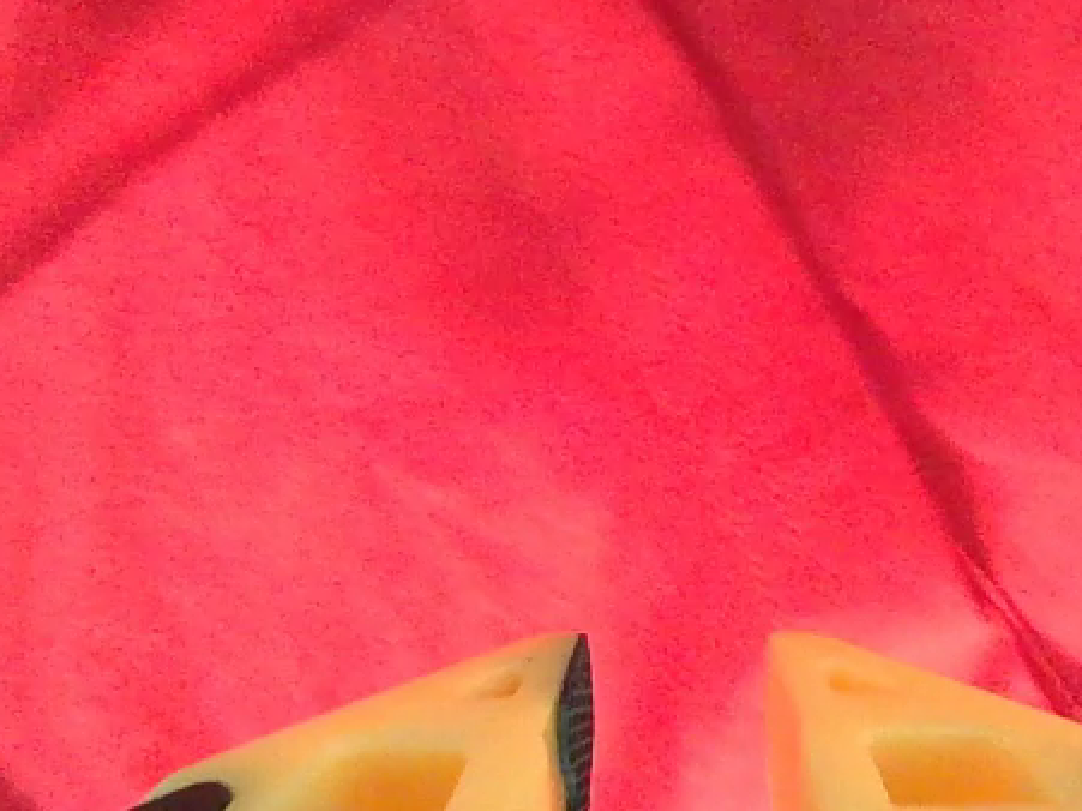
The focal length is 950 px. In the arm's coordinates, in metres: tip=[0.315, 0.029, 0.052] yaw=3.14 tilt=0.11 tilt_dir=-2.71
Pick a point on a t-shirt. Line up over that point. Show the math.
T-shirt: at (610, 236)
Going straight down, the gripper lands at: (644, 489)
Error right in the picture ~ -0.003 m
Error up in the picture ~ 0.036 m
Picture right, in the arm's axes = (cos(yaw), sin(yaw)) = (cos(3.14), sin(3.14)) = (-1.000, 0.002)
Picture up, in the arm's axes = (-sin(yaw), cos(yaw)) = (-0.002, -1.000)
Move = error right * picture right + error up * picture up = -0.003 * (-1.000, 0.002) + 0.036 * (-0.002, -1.000) = (0.003, -0.036) m
Target = tip + move = (0.315, 0.029) + (0.003, -0.036) = (0.318, -0.007) m
Length of the move = sqrt(0.003**2 + (-0.036)**2) = 0.036 m
Lined up to begin with (within 0.02 m)? 0.036 >= 0.02, so no
